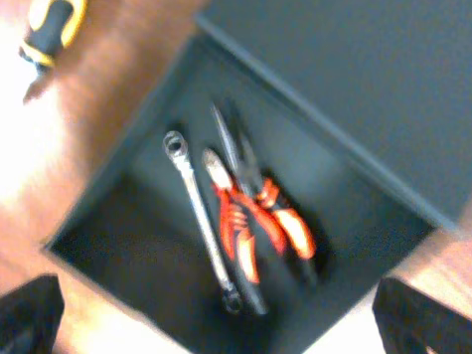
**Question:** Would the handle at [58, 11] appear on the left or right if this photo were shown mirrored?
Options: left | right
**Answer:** right

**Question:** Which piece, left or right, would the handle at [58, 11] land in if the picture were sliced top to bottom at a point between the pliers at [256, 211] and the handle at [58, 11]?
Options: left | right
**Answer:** left

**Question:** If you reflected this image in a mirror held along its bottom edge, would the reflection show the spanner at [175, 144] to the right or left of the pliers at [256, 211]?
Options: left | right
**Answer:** left

